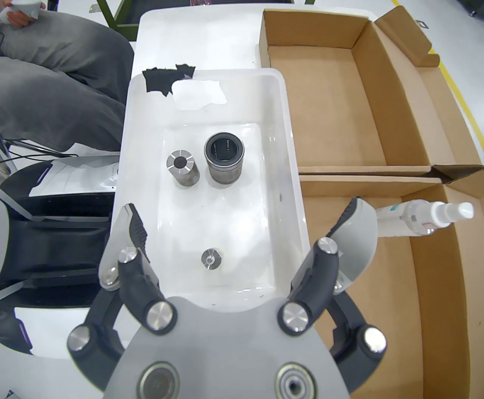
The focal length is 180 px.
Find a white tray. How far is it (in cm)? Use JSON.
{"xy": [211, 86], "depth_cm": 24.6}
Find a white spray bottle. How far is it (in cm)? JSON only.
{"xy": [416, 216], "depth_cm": 18.0}
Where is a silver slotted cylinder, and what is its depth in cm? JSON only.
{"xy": [182, 168], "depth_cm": 24.5}
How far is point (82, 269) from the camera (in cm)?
53.1
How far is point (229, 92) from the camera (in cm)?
25.9
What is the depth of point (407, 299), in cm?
25.0
